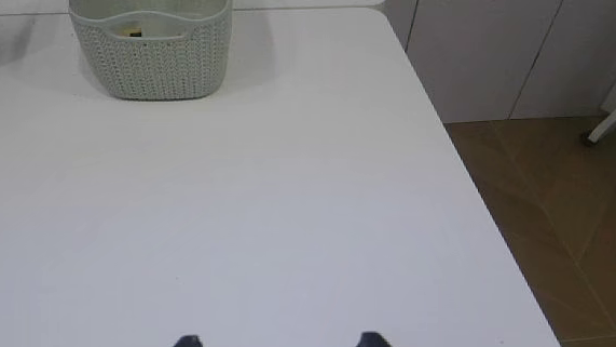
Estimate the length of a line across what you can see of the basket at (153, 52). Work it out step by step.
Real span ≈ 14.0 cm
Edges: (81, 50), (228, 50)
Apparent span = 228 - 81 = 147 px
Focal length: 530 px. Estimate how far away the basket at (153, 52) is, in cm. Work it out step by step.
Depth = focal length * real span / apparent span = 530 * 14.0 / 147 = 50.5 cm
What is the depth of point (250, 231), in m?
0.440
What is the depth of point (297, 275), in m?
0.413
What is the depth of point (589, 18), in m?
1.517
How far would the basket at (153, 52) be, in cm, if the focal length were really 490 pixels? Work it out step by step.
Depth = focal length * real span / apparent span = 490 * 14.0 / 147 = 46.7 cm
